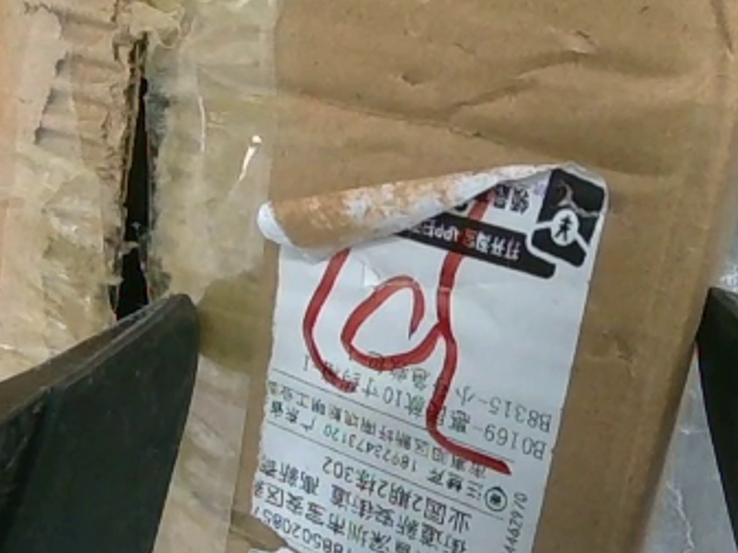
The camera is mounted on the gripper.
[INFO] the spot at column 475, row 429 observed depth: 5.2 inches
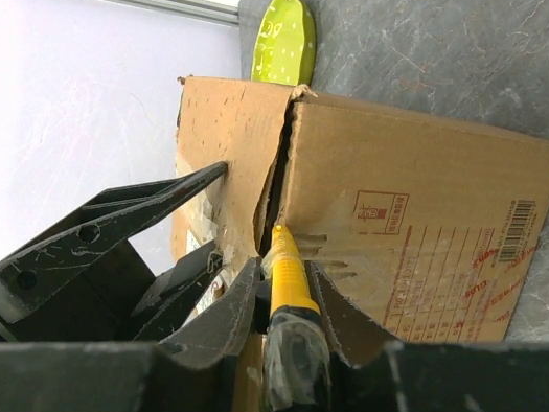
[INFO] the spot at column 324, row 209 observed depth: 7.2 inches
